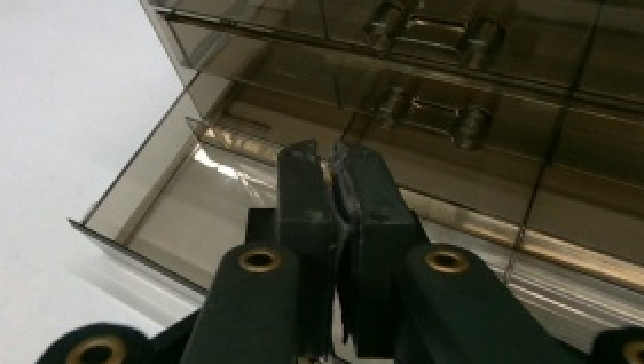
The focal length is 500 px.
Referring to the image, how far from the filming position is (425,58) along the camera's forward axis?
0.15 meters

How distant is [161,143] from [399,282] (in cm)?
16.3

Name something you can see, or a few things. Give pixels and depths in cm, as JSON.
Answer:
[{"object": "open drawer", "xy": [177, 198], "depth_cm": 22.1}]

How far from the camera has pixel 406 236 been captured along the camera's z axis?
3.06 inches

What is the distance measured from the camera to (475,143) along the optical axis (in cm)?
15.0

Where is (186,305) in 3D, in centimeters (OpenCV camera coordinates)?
(-5.3, 4.8, 19.2)

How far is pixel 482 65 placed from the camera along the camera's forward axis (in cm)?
12.4

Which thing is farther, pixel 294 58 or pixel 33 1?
pixel 33 1

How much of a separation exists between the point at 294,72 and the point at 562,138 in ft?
0.29

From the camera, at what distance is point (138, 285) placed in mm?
200

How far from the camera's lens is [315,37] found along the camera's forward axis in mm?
160

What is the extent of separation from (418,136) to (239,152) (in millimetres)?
81

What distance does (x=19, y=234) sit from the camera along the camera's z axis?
0.22 m

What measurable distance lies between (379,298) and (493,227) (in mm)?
125

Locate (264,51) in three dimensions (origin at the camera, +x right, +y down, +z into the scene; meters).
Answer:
(-0.021, -0.047, 0.177)

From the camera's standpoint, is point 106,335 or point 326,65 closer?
point 106,335

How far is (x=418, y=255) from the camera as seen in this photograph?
0.243ft

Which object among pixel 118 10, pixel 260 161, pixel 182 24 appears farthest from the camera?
pixel 118 10
